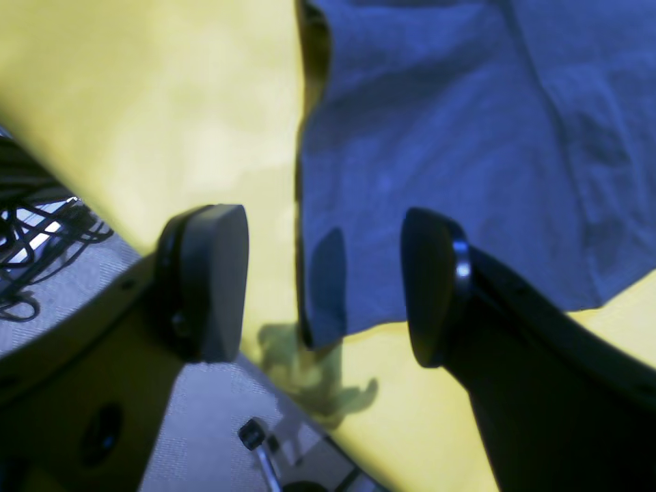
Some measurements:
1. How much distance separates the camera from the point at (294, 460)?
99.5 cm
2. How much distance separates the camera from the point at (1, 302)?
67.4 cm
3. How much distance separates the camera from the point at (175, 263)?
7.7 cm
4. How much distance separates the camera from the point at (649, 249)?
26.6 cm
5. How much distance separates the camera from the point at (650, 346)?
30.3 cm
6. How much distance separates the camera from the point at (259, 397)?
92.7 cm
